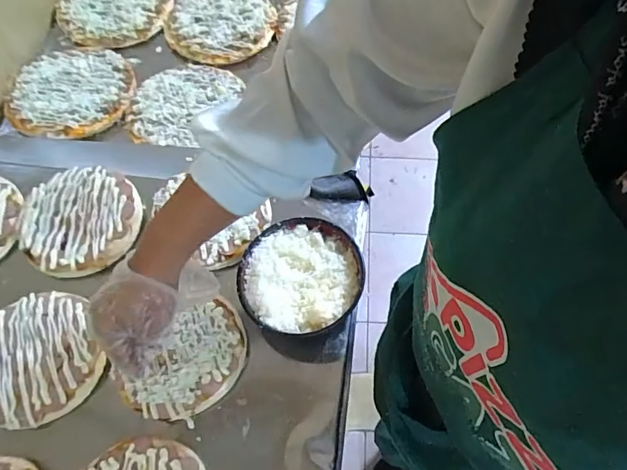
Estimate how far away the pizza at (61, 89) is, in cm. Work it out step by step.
Endpoints: (7, 95), (133, 94)
True size ≈ 22.1 cm
Size in pixels = √((133 - 7)² + (95 - 94)²) = 126 px
Focal length ≈ 460 px
Depth = focal length · true size / size in pixels = 460 · 22.1 / 126 = 80.7 cm
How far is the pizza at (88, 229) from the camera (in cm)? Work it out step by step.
Endpoints: (19, 222), (143, 222)
True size ≈ 16.2 cm
Size in pixels = 143 - 19 = 124 px
Depth = focal length · true size / size in pixels = 460 · 16.2 / 124 = 60.1 cm
